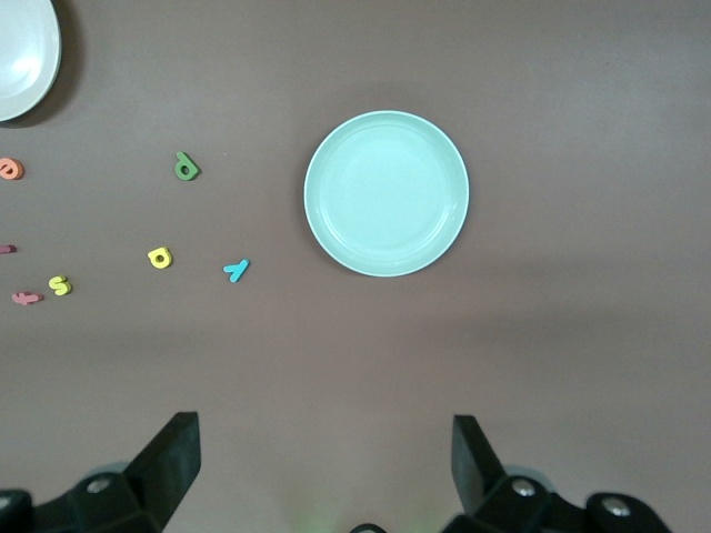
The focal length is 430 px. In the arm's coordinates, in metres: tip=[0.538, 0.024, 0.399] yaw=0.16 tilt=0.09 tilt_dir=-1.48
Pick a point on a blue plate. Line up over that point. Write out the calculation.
Blue plate: pixel (386, 189)
Spot straight below the gripper: (348, 253)
Offset right in the image ≈ 0.047 m
Offset up in the image ≈ 0.079 m
Image right, in the arm's axes = (cos(yaw), sin(yaw)) = (cos(0.16), sin(0.16)) = (0.987, 0.159)
Image up, in the arm's axes = (-sin(yaw), cos(yaw)) = (-0.159, 0.987)
Move = offset right × image right + offset up × image up = 0.047 × (0.987, 0.159) + 0.079 × (-0.159, 0.987) = (0.034, 0.085) m
Target = tip + move = (0.538, 0.024) + (0.034, 0.085) = (0.572, 0.109) m
Length of the move = √(0.034² + 0.085²) = 0.092 m
Lined up already (within 0.02 m)? 0.092 ≥ 0.02, so no
